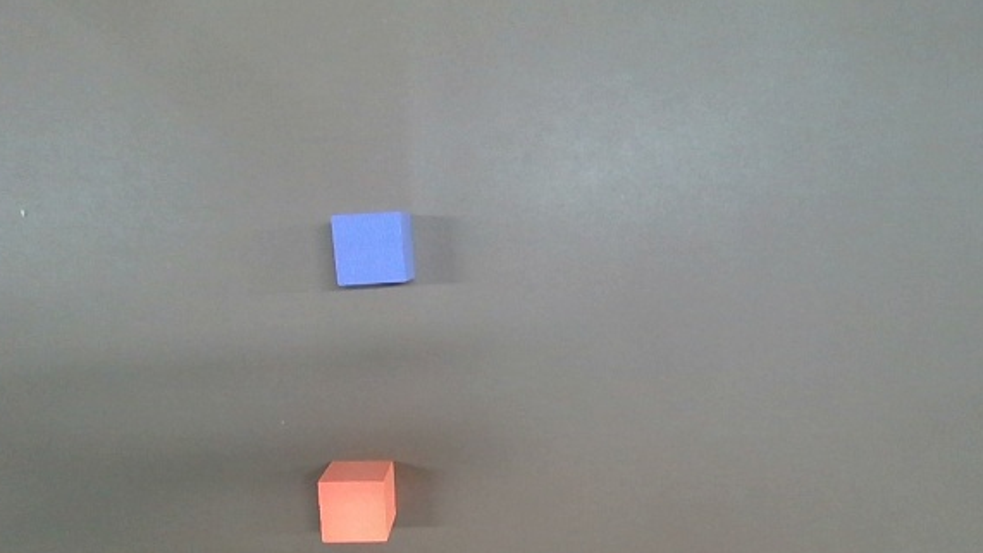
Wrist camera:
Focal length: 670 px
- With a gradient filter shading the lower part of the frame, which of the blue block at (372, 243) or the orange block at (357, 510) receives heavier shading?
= the orange block
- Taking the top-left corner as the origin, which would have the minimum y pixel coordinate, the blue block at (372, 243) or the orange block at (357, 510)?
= the blue block
